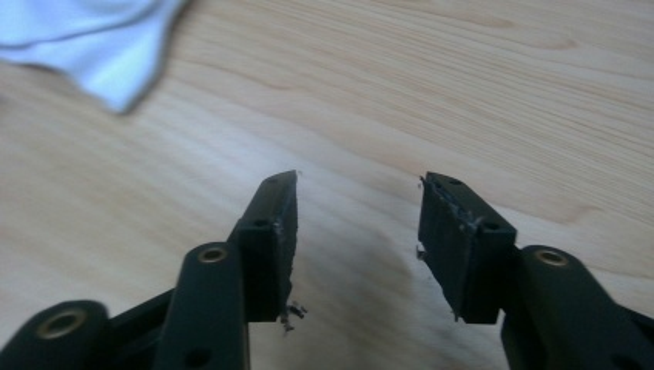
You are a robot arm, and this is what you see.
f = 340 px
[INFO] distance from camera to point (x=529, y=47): 17.3 centimeters
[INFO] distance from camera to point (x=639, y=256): 12.3 centimeters
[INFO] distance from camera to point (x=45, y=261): 11.4 centimeters
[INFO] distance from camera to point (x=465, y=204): 7.8 centimeters
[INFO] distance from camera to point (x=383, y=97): 15.3 centimeters
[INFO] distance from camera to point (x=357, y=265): 11.7 centimeters
